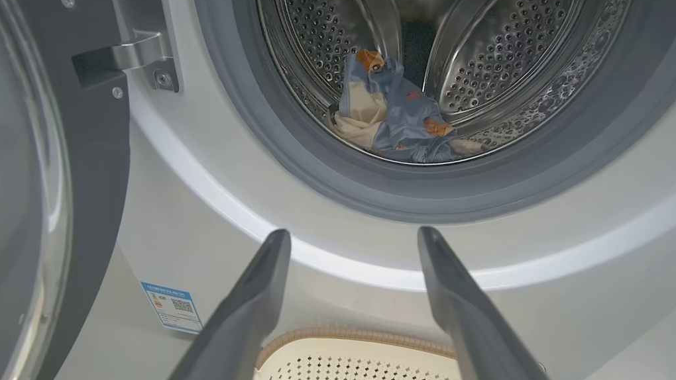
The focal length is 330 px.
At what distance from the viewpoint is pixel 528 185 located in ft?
0.819

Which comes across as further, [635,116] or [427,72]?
[427,72]

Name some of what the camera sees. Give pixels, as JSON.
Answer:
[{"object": "clothes", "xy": [397, 114]}, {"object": "steel drum", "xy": [506, 35]}, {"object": "grey gasket", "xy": [236, 95]}]

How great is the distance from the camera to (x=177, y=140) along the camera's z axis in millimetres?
276

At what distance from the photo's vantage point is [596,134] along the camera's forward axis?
21.7 cm

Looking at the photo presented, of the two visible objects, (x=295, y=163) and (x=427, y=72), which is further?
(x=427, y=72)

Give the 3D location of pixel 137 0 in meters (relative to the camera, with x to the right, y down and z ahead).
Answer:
(-0.129, -0.121, 0.203)

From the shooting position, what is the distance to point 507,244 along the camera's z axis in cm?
29.4

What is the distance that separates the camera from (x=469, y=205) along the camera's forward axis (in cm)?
27.4

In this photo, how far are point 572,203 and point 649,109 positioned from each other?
0.289ft

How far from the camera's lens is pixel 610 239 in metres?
0.258

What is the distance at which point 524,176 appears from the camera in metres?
0.251

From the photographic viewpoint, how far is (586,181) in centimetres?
24.0

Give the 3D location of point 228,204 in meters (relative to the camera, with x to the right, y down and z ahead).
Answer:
(-0.098, 0.013, 0.297)

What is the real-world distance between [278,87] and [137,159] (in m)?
0.137

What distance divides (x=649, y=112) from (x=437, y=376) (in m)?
0.309

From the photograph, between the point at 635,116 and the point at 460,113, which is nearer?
the point at 635,116

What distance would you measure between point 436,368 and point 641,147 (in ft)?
0.902
